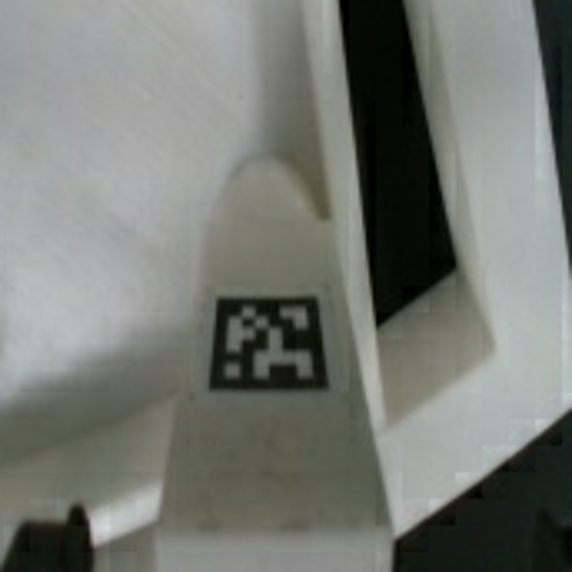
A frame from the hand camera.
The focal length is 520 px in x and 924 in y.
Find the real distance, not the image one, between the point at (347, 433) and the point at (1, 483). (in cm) My estimate is 13.1 cm.
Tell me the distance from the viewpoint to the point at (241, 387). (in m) The depth is 0.086 m.
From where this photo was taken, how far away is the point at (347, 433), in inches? Its depth is about 3.1 in.
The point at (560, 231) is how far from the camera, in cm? I'd say 13.2 cm.
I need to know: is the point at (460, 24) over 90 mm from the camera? Yes
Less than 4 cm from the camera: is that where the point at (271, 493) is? No
